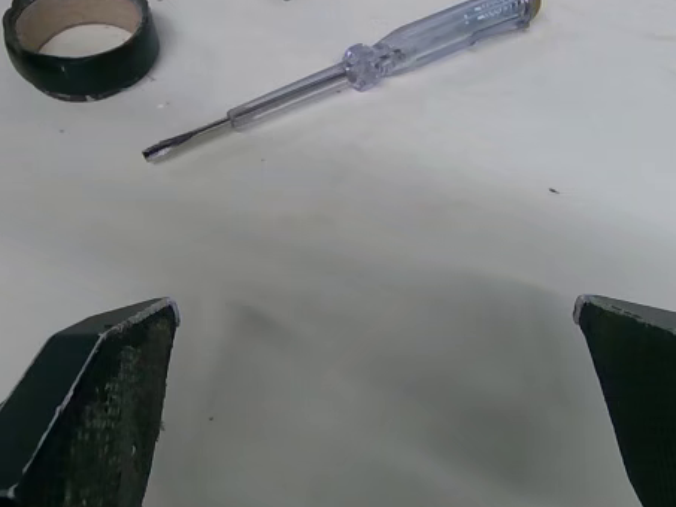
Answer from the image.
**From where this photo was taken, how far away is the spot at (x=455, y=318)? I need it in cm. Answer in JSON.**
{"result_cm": 13}

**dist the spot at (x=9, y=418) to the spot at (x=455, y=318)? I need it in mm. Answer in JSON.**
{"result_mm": 95}

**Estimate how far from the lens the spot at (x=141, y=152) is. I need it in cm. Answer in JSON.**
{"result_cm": 16}

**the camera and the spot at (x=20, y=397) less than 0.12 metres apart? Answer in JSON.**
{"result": true}

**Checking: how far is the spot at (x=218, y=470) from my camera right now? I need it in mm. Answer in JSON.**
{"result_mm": 108}

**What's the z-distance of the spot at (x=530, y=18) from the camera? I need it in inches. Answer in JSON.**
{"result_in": 8}

